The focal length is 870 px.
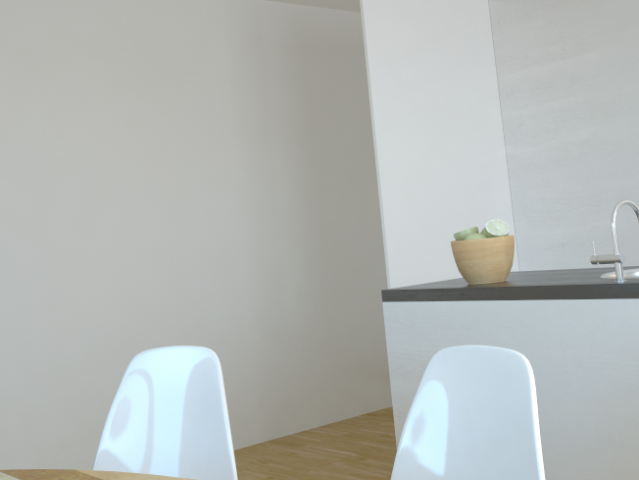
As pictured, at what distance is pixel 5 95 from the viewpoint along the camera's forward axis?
14.6ft

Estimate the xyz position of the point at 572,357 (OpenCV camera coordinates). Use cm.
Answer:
(69, 32, 237)

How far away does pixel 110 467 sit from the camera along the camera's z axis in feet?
7.53

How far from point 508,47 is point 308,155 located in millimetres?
1551

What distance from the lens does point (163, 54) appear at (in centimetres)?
501

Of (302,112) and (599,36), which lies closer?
(599,36)

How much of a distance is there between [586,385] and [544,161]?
2403 millimetres

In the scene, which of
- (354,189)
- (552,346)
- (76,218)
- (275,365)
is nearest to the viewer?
(552,346)

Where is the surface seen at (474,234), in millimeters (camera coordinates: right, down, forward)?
(496, -18, 2763)

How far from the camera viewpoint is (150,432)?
90.4 inches

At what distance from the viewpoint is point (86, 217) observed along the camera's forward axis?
4691 mm

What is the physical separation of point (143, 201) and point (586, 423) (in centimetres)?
314

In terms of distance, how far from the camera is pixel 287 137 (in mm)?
5528

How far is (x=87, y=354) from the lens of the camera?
467cm

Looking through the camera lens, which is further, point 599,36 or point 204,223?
point 204,223

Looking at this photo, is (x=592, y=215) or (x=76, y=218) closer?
(x=592, y=215)

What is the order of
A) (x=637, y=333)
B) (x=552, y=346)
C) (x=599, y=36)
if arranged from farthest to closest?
(x=599, y=36), (x=552, y=346), (x=637, y=333)

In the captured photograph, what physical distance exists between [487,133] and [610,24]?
0.88 m

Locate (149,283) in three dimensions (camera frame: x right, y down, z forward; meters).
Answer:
(-0.93, 0.23, 4.90)

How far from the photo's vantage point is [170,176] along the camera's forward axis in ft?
16.4

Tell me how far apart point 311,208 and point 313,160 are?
32 centimetres

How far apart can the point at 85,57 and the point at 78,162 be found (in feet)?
1.90

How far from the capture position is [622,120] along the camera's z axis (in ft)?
13.6
